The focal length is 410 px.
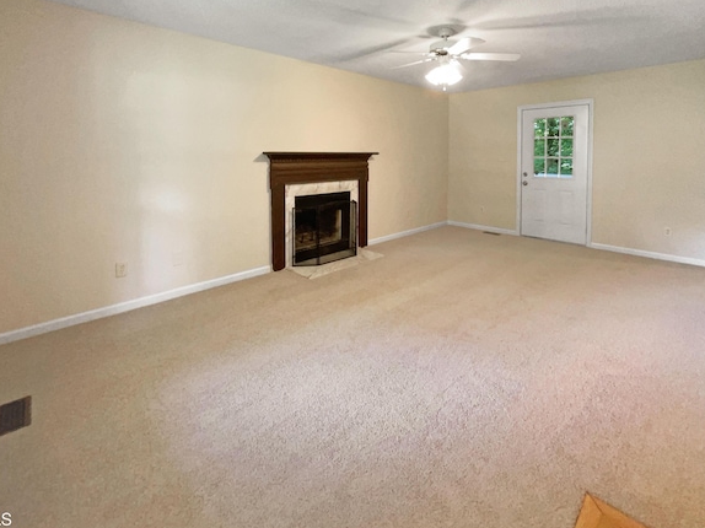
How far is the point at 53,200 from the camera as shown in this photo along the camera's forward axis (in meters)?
3.13

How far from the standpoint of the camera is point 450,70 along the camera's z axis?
3.65 m

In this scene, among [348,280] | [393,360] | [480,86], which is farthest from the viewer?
[480,86]

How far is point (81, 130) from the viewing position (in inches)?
126

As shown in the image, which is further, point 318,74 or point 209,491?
point 318,74

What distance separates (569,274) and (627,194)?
69.7 inches

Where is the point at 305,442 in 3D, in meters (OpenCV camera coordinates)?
(-0.21, 0.81, 1.90)

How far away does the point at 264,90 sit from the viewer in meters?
4.37

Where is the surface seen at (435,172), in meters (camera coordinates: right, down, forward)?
(1.41, -1.56, 6.95)

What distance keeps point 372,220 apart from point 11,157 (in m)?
4.05

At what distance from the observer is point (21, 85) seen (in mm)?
2899

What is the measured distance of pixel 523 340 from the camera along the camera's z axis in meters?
2.88

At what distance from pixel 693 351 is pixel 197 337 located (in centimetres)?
336

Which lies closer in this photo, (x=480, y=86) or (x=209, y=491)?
(x=209, y=491)

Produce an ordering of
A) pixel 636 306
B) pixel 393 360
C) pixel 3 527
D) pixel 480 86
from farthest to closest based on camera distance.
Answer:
pixel 480 86 > pixel 636 306 > pixel 393 360 > pixel 3 527

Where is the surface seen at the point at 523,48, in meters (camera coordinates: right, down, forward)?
(1.73, -2.18, 4.09)

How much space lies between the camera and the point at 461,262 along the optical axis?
197 inches

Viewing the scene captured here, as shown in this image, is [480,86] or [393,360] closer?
[393,360]

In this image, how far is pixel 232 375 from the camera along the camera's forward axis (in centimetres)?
251

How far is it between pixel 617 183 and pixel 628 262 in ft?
3.66

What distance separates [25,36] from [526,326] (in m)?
4.15

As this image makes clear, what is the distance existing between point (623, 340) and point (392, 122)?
14.2ft

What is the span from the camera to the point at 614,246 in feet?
18.0
